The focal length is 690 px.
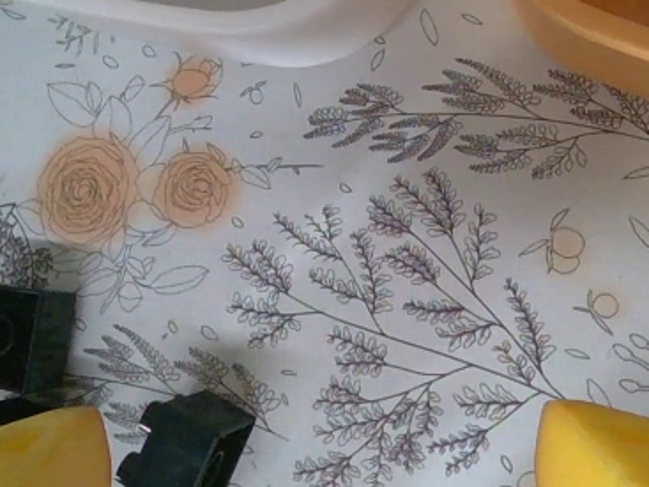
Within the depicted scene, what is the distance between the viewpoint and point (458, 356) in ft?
0.684

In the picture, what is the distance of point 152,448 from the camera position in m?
0.195

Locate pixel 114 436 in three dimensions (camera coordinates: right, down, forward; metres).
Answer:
(-0.069, 0.063, 0.232)

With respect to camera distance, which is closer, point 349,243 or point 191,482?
point 191,482

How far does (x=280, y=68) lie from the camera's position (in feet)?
0.753

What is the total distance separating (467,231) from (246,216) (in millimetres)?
71

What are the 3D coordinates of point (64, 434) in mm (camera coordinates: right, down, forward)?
(-31, 22, 83)

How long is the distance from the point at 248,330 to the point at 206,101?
0.079 meters

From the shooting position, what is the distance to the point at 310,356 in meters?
0.219

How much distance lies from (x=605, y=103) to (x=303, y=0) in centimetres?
10.1

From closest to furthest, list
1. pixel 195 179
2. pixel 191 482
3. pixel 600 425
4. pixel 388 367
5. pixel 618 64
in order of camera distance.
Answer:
pixel 600 425 → pixel 618 64 → pixel 191 482 → pixel 388 367 → pixel 195 179

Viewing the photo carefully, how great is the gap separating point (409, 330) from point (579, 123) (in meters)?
0.081

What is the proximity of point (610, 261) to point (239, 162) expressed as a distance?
0.392 feet

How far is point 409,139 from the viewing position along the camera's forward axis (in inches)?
8.57

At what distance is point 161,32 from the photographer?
17.7cm

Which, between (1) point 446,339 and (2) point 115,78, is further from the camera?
(2) point 115,78

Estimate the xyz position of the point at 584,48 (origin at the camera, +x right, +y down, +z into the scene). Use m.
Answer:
(0.064, -0.048, 0.167)

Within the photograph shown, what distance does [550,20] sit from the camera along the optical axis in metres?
0.164

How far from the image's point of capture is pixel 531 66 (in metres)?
0.211

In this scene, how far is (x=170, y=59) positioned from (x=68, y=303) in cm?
9.1

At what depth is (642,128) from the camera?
0.662 ft

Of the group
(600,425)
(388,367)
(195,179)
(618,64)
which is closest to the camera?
(600,425)

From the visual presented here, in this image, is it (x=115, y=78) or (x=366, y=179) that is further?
(x=115, y=78)
